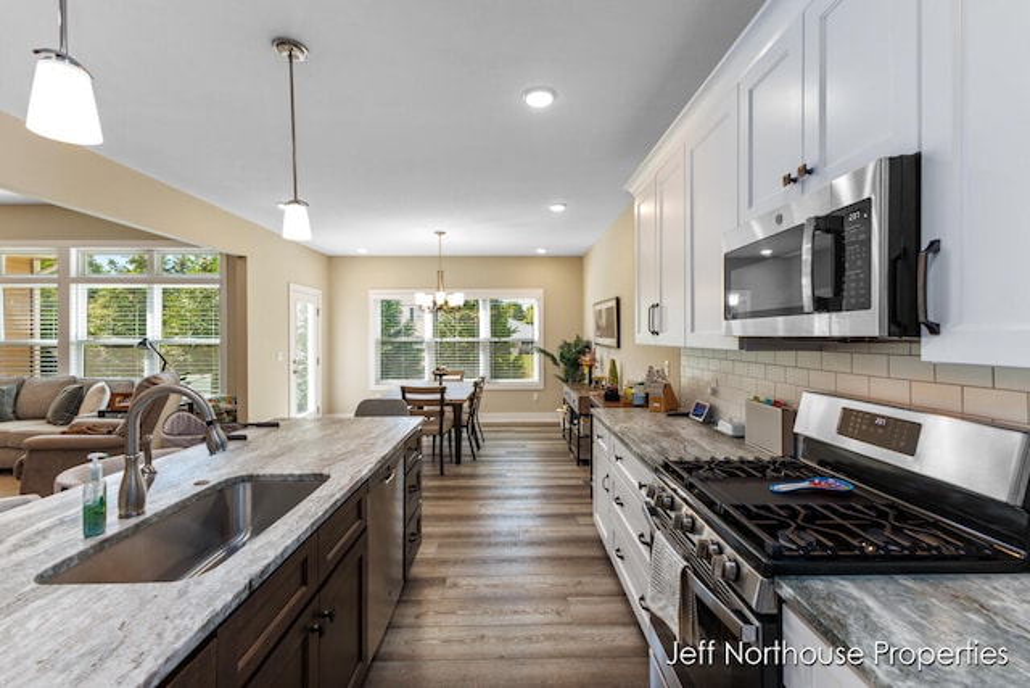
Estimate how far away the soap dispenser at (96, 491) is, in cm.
112.6
